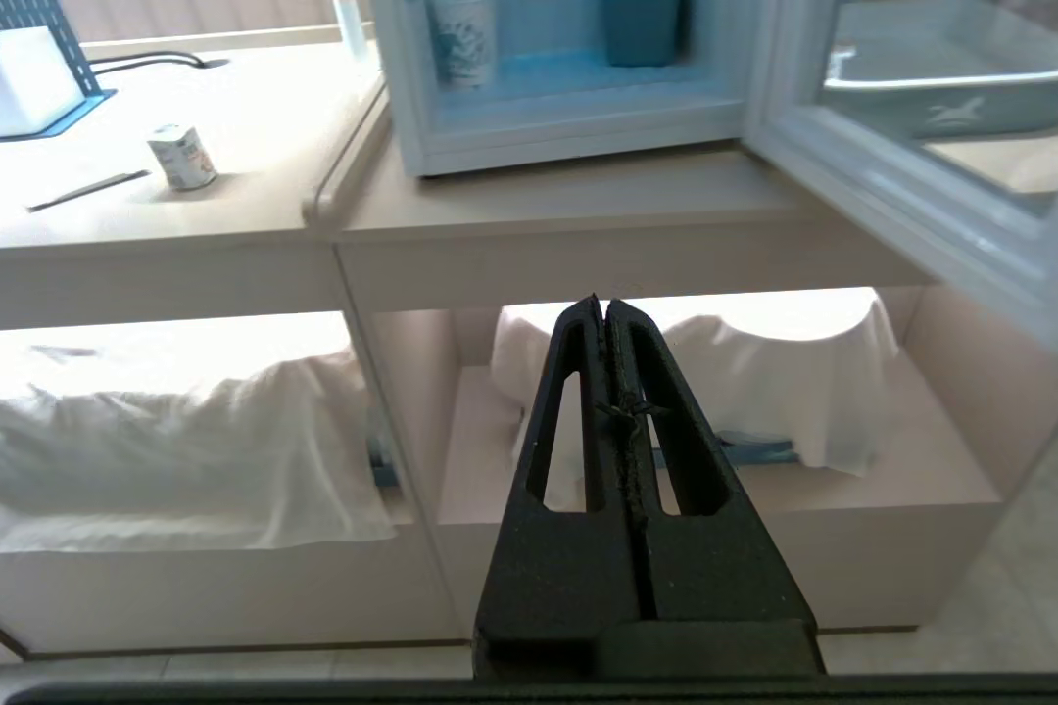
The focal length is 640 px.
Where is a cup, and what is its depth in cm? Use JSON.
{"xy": [182, 156], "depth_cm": 65.6}
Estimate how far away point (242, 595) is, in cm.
105.5
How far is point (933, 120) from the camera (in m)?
0.656
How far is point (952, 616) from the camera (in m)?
1.180
